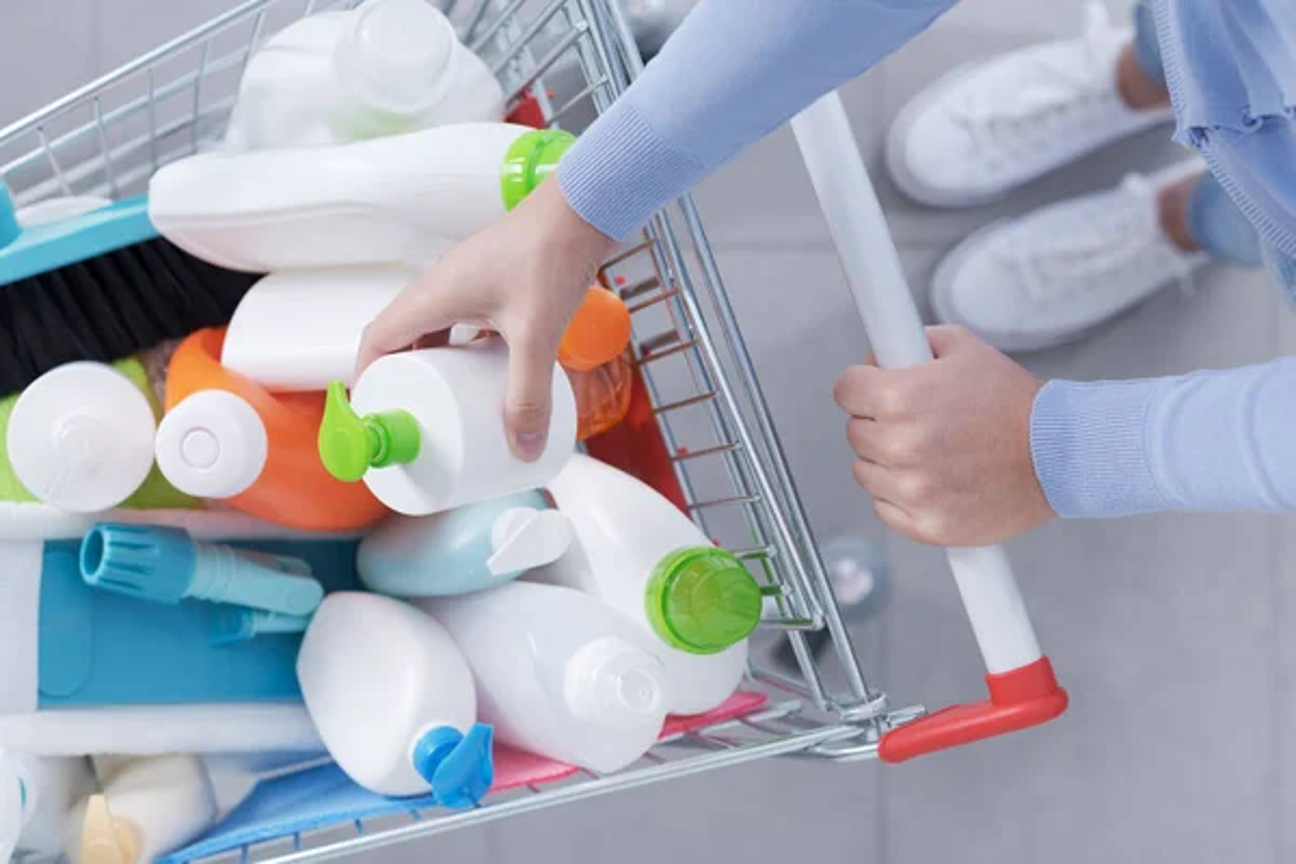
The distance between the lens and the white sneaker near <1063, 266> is 1.73 m.
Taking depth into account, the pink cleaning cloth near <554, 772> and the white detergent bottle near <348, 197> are 0.38 m apart.
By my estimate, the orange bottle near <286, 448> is 1.22 m from the camera.
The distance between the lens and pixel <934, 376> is 1.22 m.
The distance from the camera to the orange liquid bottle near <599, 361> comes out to 1.22 m.
